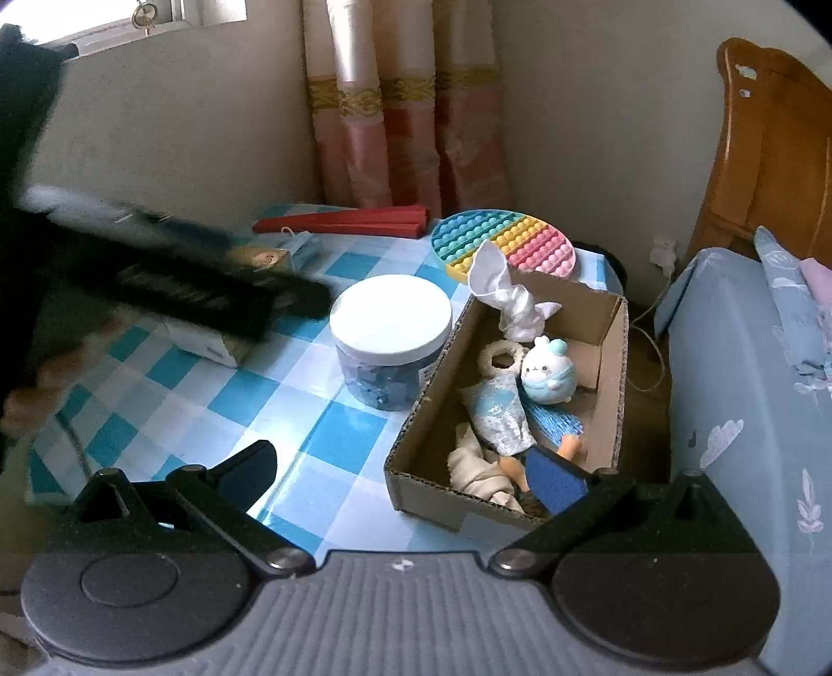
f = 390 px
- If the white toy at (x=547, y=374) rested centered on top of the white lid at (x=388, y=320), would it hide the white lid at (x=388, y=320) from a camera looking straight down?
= no
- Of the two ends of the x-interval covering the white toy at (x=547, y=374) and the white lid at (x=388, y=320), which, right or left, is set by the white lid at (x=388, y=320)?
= left
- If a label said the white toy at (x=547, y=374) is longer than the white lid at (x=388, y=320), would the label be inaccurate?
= yes
